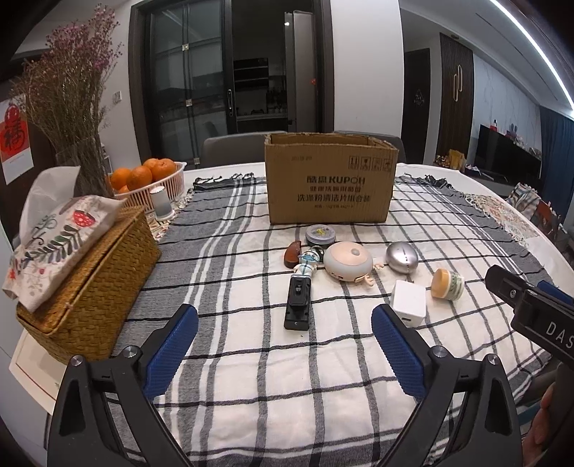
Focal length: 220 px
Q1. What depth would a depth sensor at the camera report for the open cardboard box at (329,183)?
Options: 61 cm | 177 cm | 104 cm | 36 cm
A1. 36 cm

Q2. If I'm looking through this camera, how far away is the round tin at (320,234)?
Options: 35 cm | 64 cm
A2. 35 cm

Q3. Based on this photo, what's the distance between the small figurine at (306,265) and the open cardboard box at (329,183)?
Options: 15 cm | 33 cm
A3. 15 cm

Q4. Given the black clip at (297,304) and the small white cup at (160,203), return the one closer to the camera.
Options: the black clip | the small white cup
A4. the black clip

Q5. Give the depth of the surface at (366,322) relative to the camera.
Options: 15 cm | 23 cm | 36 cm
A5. 23 cm

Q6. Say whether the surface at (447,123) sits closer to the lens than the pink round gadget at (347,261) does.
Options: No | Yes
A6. No

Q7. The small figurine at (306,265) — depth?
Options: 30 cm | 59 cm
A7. 30 cm

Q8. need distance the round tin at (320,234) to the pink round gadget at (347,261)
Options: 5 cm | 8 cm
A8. 8 cm

